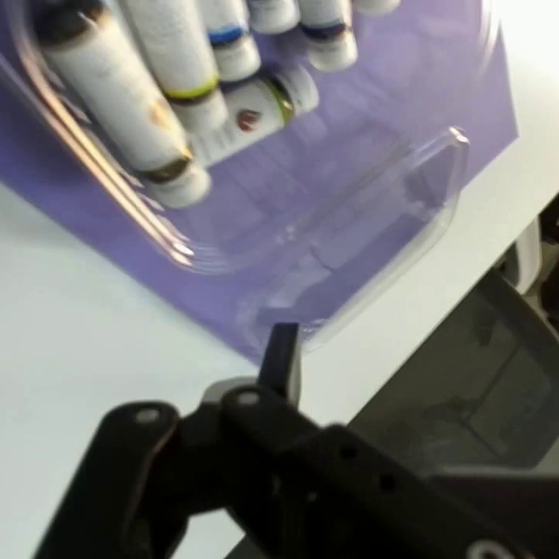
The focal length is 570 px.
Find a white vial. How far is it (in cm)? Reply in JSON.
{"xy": [328, 43], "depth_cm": 25.8}
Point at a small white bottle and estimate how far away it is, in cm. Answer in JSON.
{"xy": [279, 95], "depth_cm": 25.9}
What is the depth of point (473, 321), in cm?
67.9
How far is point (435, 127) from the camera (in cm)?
36.7
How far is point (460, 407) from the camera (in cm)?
68.1
